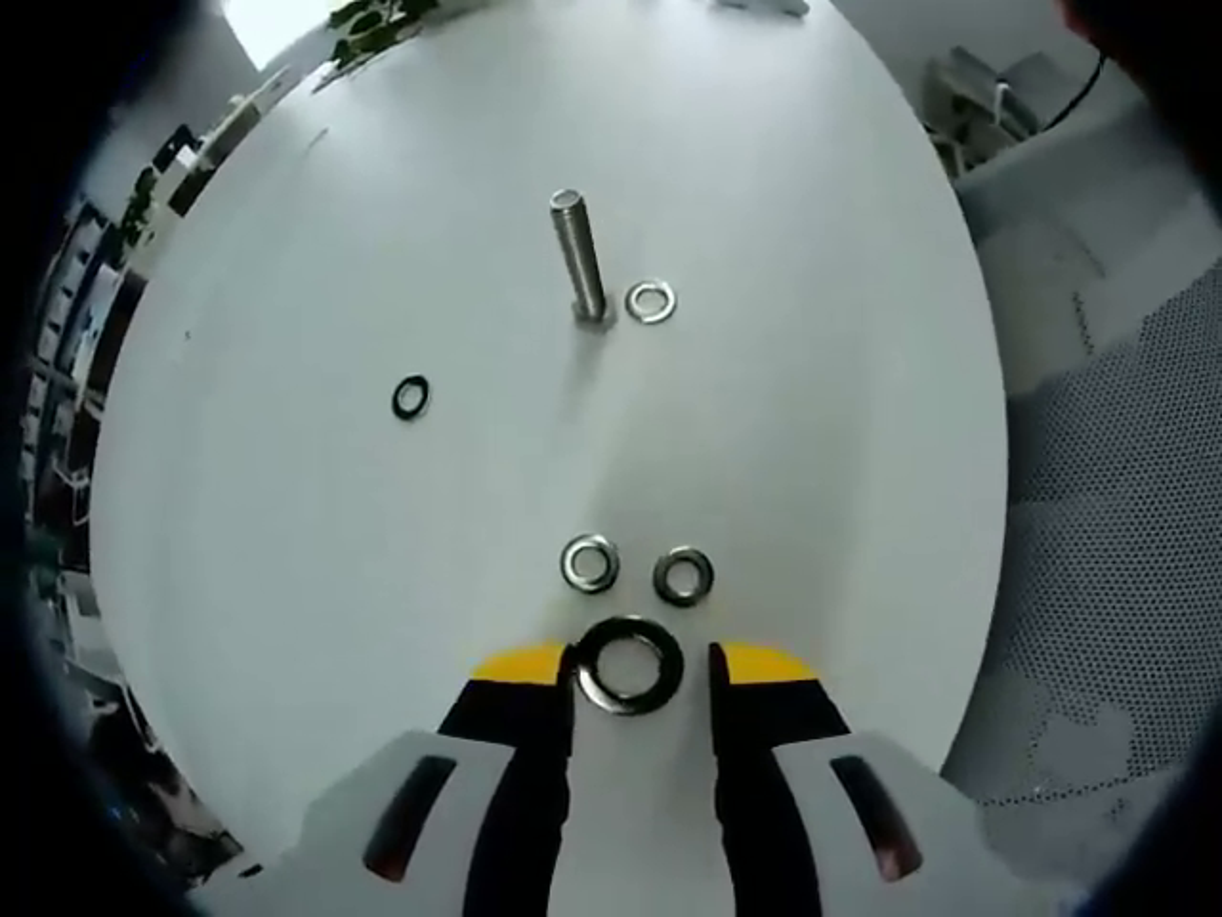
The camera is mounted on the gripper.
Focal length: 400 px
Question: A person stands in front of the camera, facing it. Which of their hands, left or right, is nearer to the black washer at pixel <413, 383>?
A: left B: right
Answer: B

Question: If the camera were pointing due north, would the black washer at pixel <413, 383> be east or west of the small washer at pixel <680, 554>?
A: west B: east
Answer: A

